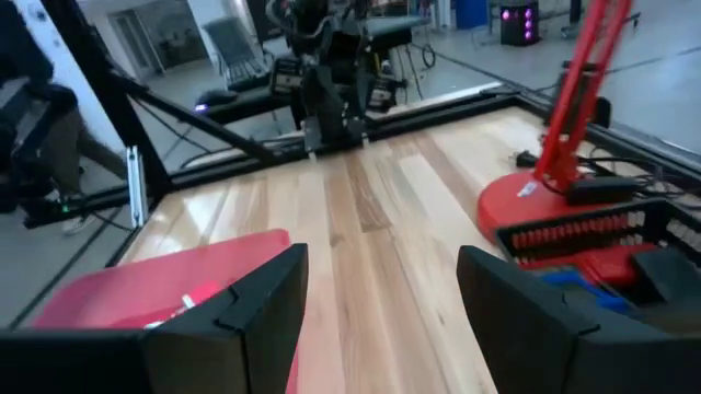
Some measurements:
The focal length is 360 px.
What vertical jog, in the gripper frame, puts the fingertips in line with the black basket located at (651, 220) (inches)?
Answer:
down: 2.9
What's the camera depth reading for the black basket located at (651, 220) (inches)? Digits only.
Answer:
12.5
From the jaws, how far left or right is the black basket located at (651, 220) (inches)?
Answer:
right: 10.2
